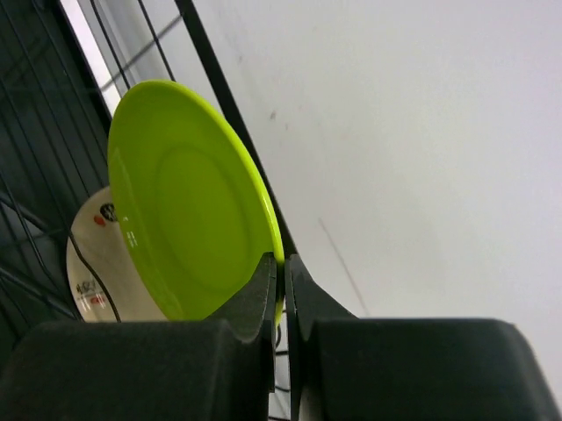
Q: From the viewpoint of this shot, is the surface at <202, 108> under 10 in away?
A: Yes.
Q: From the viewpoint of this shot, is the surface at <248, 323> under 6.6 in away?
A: Yes.
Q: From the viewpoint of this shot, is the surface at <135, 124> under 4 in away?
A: No.
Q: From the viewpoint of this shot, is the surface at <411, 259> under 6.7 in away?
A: No.
